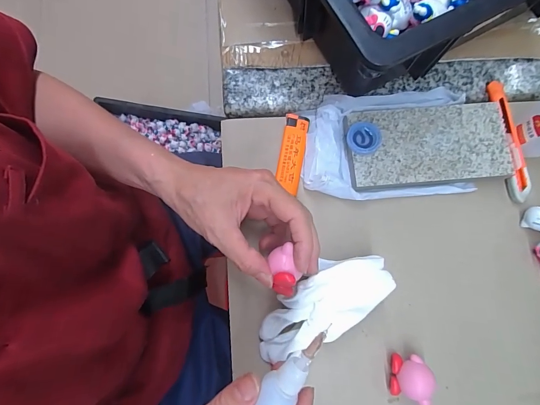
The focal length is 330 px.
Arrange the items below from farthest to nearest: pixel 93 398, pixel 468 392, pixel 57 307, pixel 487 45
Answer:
pixel 487 45 > pixel 468 392 > pixel 93 398 > pixel 57 307

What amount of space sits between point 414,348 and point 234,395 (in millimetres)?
176

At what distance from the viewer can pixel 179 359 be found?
0.380 m

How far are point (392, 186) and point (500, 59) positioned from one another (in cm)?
18.4

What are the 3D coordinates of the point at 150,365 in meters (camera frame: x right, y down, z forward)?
(-0.134, 0.182, 0.368)

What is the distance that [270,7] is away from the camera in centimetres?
34.5

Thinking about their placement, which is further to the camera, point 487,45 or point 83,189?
point 487,45

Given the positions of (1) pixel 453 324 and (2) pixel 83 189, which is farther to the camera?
(1) pixel 453 324

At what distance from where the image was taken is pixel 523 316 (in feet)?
0.973

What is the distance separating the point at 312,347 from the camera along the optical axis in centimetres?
19.1

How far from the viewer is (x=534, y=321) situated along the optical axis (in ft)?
0.964

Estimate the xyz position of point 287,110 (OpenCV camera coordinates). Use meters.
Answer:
(0.017, -0.093, 0.332)

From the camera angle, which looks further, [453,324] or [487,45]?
[487,45]

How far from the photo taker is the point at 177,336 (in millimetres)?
386

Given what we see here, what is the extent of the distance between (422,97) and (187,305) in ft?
1.141

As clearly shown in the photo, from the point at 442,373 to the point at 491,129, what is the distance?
229 millimetres

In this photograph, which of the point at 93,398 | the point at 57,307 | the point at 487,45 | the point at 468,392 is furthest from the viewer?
the point at 487,45

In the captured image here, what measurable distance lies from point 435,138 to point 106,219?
1.005 ft

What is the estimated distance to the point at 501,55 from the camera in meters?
0.338

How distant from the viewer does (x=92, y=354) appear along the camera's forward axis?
23.8cm

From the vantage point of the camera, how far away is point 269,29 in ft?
1.122

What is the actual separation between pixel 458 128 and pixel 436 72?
0.224 ft

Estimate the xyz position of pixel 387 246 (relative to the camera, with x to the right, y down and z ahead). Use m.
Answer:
(0.110, 0.042, 0.308)
